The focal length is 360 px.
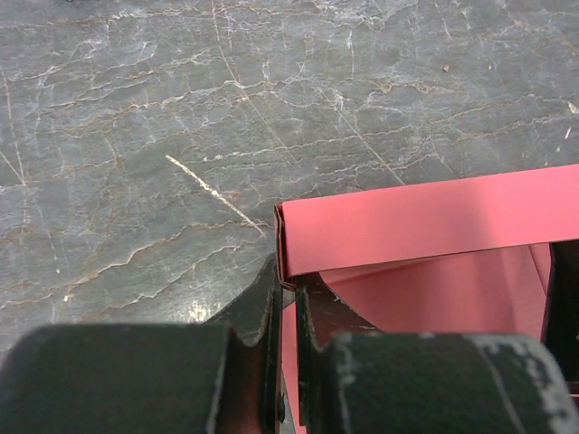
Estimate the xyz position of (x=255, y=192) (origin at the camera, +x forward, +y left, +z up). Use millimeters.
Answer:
(191, 21, 14)

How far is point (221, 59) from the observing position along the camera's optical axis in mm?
206

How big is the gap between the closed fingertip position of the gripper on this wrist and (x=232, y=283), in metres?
0.044

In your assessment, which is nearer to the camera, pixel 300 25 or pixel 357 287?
pixel 357 287

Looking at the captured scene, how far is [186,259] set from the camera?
18.1cm

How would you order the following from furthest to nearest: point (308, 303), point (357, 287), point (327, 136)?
point (327, 136) → point (357, 287) → point (308, 303)

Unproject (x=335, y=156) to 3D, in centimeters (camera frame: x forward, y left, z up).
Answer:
(19.7, -2.2, 3.4)

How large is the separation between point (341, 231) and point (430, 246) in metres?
0.025

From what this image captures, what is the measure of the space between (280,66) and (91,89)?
0.107 meters

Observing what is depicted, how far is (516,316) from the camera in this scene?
17.3 cm

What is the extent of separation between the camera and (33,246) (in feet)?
0.584

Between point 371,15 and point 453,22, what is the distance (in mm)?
53

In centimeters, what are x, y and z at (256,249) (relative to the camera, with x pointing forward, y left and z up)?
(18.4, 2.0, -1.6)

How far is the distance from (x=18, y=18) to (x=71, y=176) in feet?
0.343

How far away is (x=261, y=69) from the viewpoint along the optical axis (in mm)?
207

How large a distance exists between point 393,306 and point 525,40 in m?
0.189

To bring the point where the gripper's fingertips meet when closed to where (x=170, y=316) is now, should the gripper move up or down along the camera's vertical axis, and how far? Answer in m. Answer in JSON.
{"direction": "down", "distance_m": 0.030}

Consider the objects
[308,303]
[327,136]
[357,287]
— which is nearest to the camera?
[308,303]

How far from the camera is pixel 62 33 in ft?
0.671

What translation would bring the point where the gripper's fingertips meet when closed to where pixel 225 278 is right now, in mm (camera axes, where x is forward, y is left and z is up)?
(31, 33, -11)

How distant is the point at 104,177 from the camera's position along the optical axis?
188mm

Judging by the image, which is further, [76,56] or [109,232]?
[76,56]

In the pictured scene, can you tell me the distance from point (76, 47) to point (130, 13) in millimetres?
38

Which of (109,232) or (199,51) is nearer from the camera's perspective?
(109,232)

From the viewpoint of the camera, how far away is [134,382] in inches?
1.20

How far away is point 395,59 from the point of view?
21.3cm

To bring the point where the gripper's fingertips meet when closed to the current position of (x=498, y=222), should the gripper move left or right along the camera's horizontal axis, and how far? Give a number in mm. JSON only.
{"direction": "right", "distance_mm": 61}
